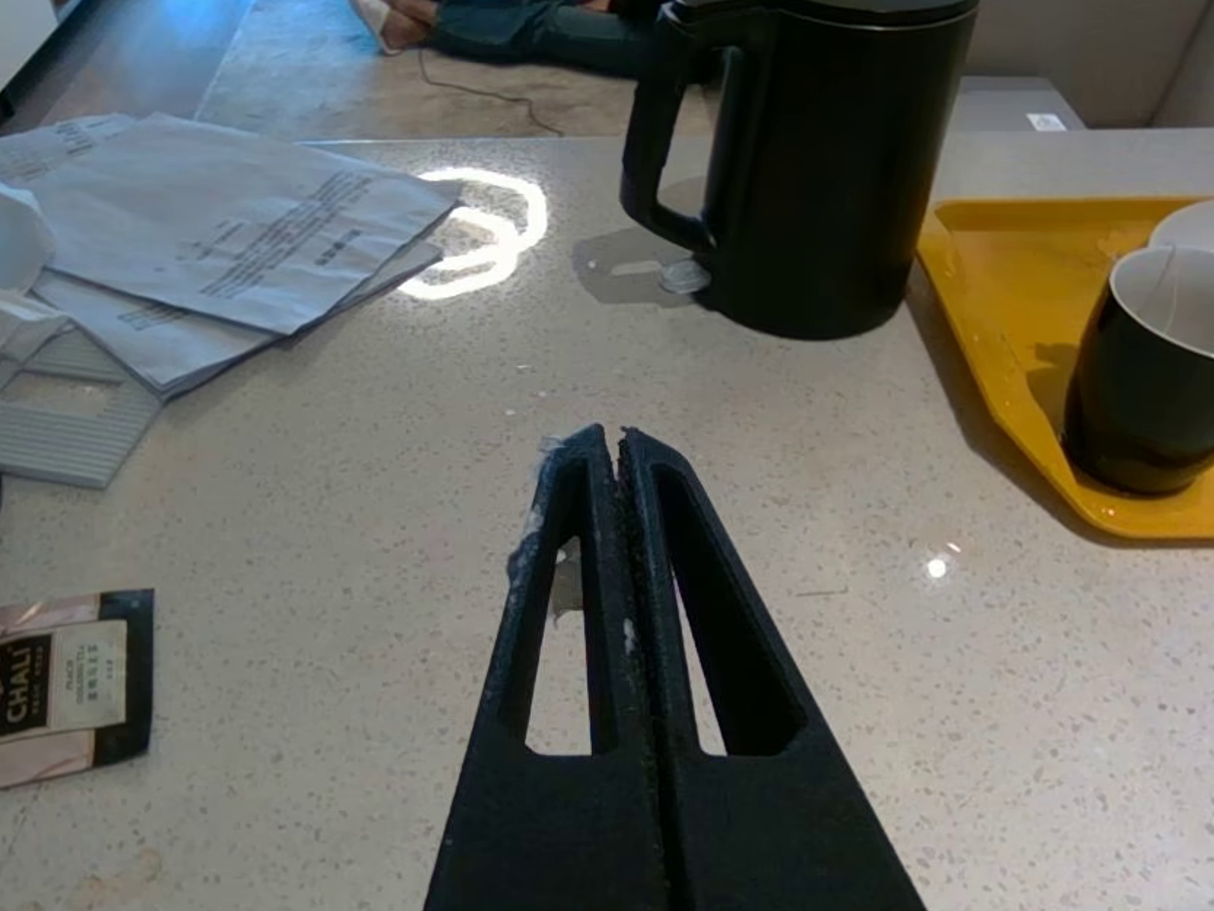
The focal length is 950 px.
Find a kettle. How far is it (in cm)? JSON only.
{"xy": [838, 44], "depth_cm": 45.2}
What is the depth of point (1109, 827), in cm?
36.3
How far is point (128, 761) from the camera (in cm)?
38.9
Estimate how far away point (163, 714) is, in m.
0.40
